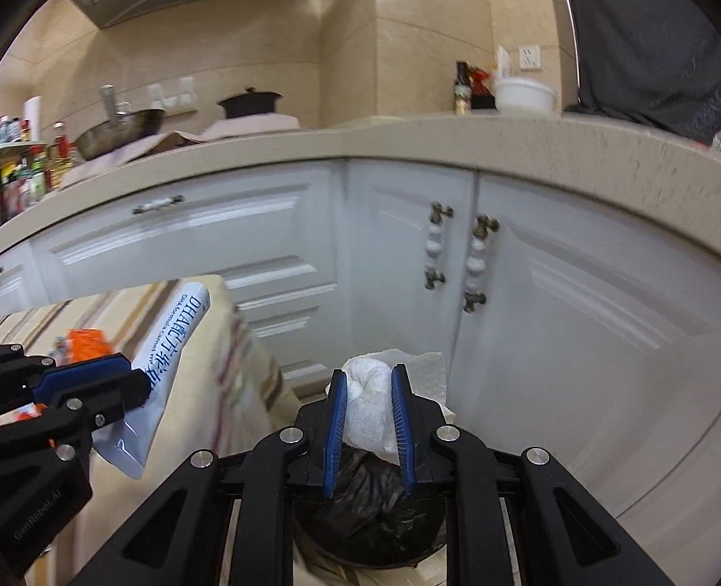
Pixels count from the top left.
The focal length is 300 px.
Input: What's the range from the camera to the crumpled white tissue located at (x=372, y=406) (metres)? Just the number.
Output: 0.111
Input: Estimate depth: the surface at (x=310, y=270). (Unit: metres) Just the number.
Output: 0.722
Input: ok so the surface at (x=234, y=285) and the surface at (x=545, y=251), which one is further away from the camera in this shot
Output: surface at (x=234, y=285)
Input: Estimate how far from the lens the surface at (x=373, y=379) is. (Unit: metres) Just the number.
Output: 0.118
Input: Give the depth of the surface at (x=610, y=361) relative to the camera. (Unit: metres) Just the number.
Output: 0.190
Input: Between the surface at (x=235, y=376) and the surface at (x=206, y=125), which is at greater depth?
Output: surface at (x=206, y=125)
